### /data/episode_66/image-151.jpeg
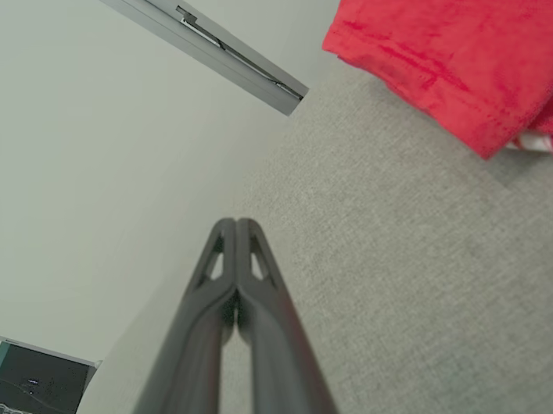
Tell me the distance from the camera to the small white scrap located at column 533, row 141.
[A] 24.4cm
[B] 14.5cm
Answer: B
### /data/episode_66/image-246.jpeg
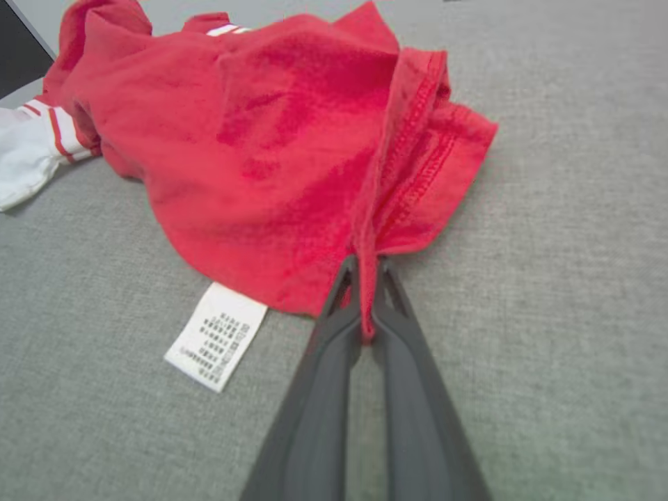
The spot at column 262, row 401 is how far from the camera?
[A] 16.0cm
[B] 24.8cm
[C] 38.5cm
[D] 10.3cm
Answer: D
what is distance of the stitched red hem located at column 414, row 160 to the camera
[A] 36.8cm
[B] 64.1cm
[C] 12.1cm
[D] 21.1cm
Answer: C
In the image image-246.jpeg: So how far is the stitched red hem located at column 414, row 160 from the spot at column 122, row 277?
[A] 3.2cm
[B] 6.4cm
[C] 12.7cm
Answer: C
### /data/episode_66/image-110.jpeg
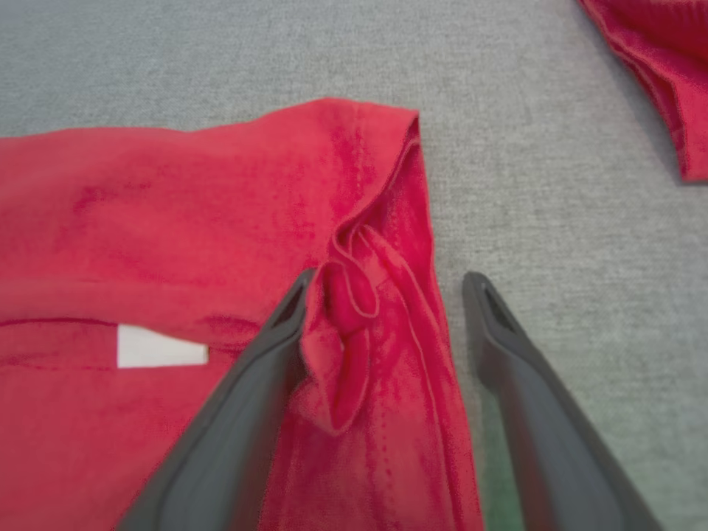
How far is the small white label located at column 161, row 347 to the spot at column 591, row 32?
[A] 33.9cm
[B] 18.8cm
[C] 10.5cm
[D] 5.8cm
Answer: B
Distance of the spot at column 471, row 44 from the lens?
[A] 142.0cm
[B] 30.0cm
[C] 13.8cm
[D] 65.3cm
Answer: C
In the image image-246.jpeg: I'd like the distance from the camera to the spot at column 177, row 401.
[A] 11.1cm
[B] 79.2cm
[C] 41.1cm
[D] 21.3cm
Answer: A
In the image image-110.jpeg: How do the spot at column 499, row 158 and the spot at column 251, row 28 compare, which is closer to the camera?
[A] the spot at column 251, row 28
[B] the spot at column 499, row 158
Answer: B
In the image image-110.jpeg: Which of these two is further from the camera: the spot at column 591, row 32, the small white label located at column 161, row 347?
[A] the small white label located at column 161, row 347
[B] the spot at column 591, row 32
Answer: B
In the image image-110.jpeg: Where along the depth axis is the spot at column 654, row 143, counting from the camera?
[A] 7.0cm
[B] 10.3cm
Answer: B
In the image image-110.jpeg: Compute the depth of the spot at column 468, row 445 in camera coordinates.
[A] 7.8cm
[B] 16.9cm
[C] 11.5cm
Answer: A
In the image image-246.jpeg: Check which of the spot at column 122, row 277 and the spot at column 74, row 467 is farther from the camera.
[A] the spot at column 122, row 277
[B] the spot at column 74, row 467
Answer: A
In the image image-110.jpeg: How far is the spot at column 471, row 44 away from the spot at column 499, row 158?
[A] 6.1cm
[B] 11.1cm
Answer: A
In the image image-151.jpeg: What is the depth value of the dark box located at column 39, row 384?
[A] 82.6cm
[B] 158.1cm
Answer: B
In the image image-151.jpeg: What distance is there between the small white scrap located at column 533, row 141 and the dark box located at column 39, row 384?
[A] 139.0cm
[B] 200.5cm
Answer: B
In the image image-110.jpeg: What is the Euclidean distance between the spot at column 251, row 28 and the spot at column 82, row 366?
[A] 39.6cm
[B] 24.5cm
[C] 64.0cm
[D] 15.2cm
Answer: D
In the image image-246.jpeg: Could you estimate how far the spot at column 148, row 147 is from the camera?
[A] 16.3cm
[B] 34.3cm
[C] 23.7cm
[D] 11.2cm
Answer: A
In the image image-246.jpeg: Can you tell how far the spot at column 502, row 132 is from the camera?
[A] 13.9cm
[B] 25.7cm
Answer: A
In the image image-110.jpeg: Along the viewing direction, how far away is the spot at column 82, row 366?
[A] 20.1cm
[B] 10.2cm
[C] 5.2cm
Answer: B
